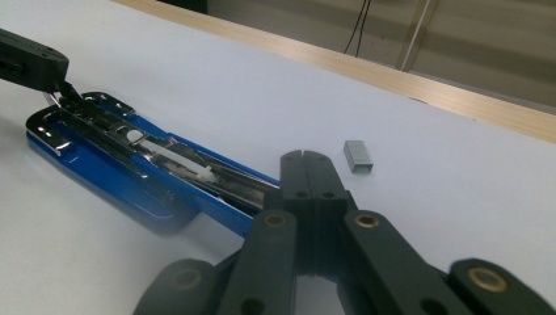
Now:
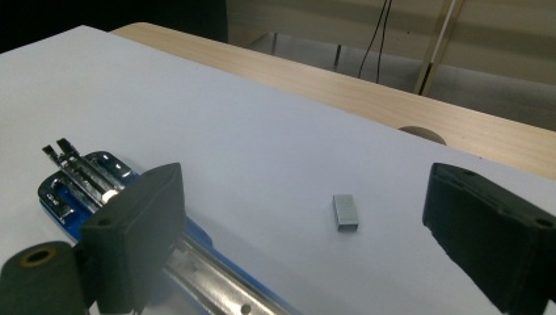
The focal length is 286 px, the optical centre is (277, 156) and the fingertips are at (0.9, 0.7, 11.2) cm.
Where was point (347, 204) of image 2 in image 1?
[360, 148]
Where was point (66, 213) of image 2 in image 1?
[62, 145]
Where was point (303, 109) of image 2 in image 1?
[302, 71]
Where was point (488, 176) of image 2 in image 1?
[483, 134]
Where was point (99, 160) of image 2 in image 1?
[96, 100]
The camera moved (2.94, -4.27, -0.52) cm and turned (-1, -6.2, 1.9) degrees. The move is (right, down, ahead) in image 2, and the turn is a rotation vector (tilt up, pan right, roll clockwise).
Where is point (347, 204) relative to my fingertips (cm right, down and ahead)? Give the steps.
Match in image 1: (360, 148)
Lens distortion: small
Corrected for the turn = (360, 148) rotated by (1, 6.2, -1.9) degrees = (394, 139)
Parallax in y = 139 - 204 = -65 px
Pixels from centre = 139 - 156 = -17 px
Depth = (focal length · move down - pixels from centre · move ahead) / parallax = (286 · (-4.27) - (-17) · (-0.52)) / (-65) = (-1221.22 - 8.84) / (-65) = -1230.06 / (-65) = 18.9 cm
Right of the camera = (x - centre x) · depth / focal length = (347 - 277) · 18.9 / 286 = 4.6 cm
Down from the camera = (y - centre y) · depth / focal length = (204 - 156) · 18.9 / 286 = 3.2 cm
From the fingertips = (right, down, depth) - fingertips = (4.6, 3.2, 18.9) - (0.9, 0.7, 11.2) = (3.7, 2.5, 7.7) cm
Between the fingers? no
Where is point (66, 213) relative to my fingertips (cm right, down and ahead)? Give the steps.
Match in image 1: (62, 145)
Lens distortion: small
Corrected for the turn = (62, 145) rotated by (1, 6.2, -1.9) degrees = (107, 147)
Parallax in y = 147 - 213 = -66 px
Pixels from centre = 147 - 156 = -9 px
Depth = (focal length · move down - pixels from centre · move ahead) / parallax = (286 · (-4.27) - (-9) · (-0.52)) / (-66) = (-1221.22 - 4.68) / (-66) = -1225.9 / (-66) = 18.6 cm
Right of the camera ≈ -13.9 cm
Down from the camera ≈ 3.7 cm
From the fingertips = (right, down, depth) - fingertips = (-13.9, 3.7, 18.6) - (0.9, 0.7, 11.2) = (-14.8, 3.0, 7.4) cm
Between the fingers? no
